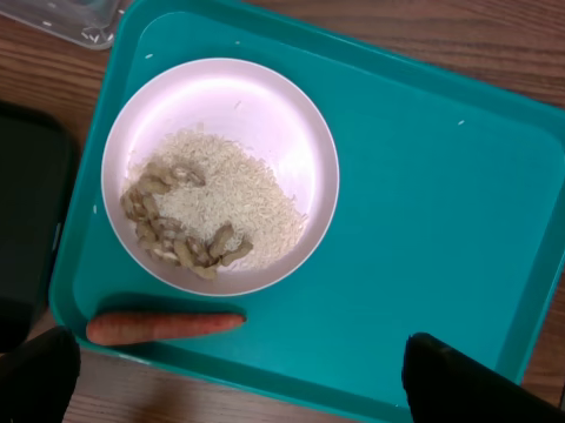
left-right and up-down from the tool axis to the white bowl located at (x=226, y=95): Left by 1 cm, up by 2 cm
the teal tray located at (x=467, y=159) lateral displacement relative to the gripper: Right by 19 cm
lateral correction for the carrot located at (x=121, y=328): Left
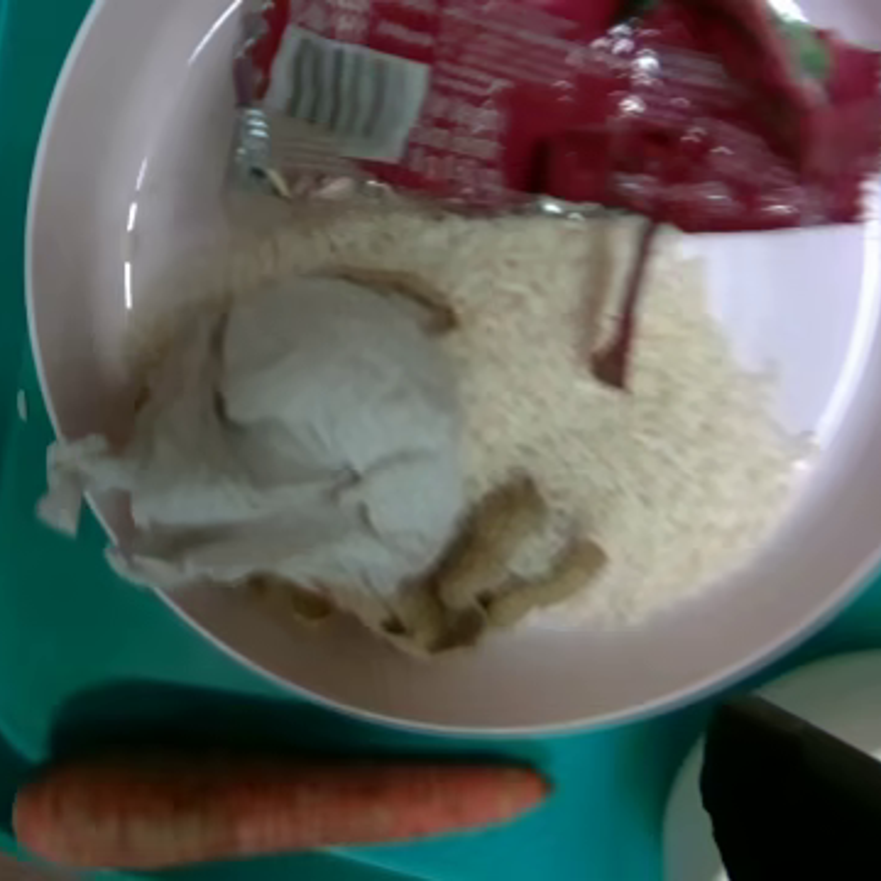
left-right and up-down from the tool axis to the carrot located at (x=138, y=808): Left by 4 cm, down by 8 cm
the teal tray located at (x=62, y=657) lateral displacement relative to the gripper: Left by 7 cm
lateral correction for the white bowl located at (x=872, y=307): Right
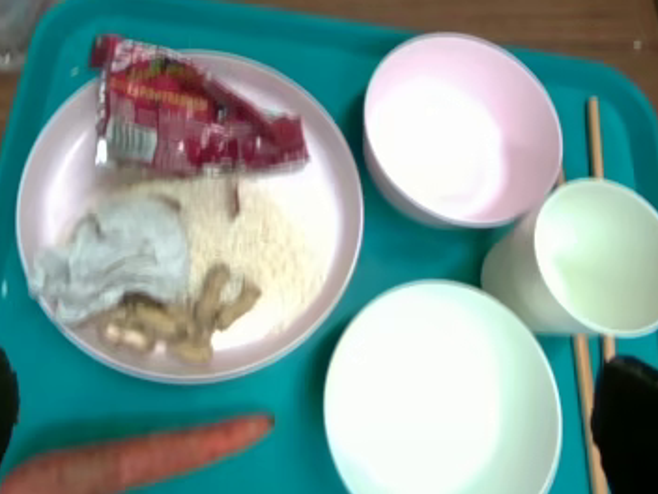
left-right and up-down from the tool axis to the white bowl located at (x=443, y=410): Right by 7 cm, down by 19 cm
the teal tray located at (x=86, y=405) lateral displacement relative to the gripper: Left by 11 cm
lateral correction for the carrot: Left
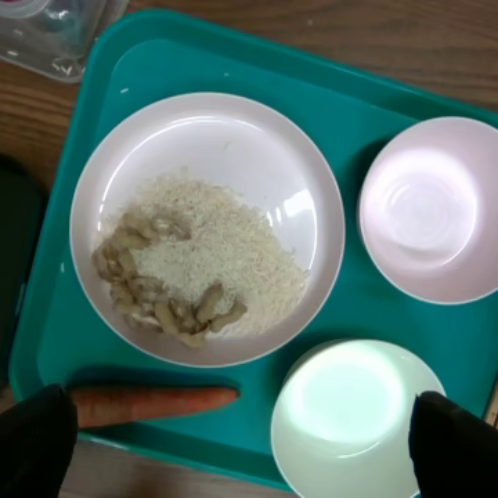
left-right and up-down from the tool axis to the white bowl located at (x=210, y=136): Left by 2 cm, up by 1 cm
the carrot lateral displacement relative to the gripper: Left by 9 cm
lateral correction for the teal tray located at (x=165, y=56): Left
